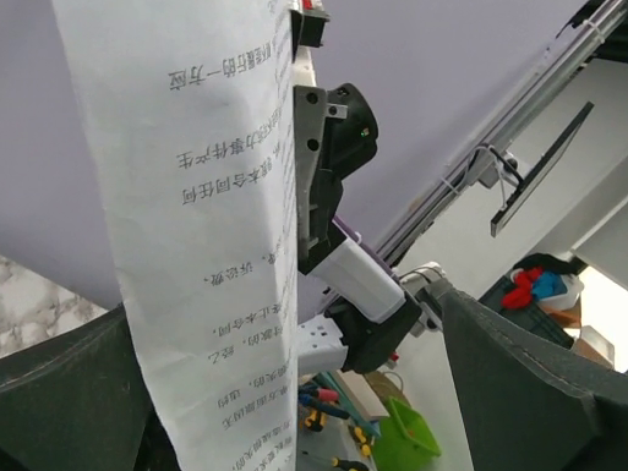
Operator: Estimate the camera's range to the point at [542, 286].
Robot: Roughly 262 cm
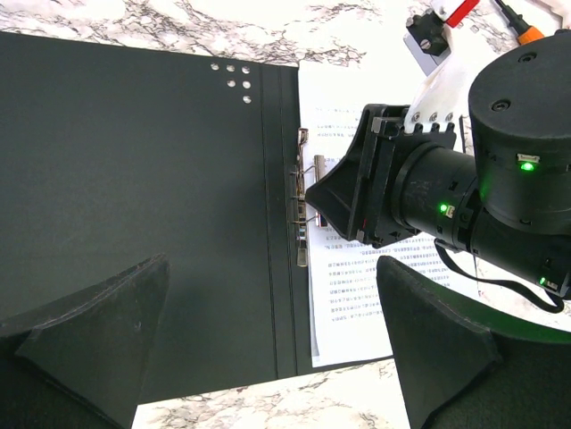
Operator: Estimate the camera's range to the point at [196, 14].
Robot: Roughly 33 cm
